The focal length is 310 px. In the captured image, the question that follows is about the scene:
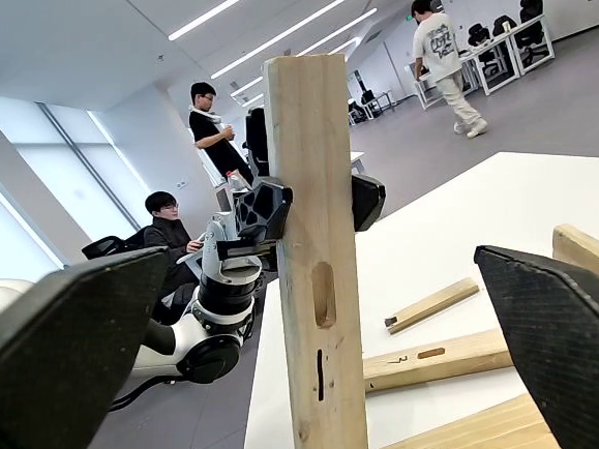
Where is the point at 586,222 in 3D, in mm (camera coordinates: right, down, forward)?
(389, -2, 406)

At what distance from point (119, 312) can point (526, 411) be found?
0.967 ft

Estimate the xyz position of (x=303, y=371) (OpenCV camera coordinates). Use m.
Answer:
(0.003, 0.086, 0.181)

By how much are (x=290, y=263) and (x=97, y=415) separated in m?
0.114

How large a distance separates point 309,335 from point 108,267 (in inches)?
5.01

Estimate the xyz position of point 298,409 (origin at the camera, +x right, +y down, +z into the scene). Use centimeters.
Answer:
(-0.1, 11.0, 18.3)

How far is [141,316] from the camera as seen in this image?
3.16 inches

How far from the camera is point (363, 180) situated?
17.2 cm

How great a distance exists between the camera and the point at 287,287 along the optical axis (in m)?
0.176

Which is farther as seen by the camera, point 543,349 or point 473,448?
point 473,448

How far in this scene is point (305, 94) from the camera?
0.149 meters

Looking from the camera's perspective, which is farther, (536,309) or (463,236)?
(463,236)

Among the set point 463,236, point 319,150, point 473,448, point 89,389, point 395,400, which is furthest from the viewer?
point 463,236

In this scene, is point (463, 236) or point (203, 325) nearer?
point (203, 325)

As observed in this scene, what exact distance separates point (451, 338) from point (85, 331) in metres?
0.359

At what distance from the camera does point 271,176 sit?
0.173 m

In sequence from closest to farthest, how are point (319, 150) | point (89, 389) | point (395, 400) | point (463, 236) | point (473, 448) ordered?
point (89, 389), point (319, 150), point (473, 448), point (395, 400), point (463, 236)

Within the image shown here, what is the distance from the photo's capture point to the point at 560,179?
0.529 m

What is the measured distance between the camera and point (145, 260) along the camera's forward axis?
8.4 centimetres

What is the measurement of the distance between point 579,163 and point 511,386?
1.561 feet

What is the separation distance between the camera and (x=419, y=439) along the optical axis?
259 millimetres

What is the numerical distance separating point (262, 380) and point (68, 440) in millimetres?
474

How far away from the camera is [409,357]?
0.342 metres
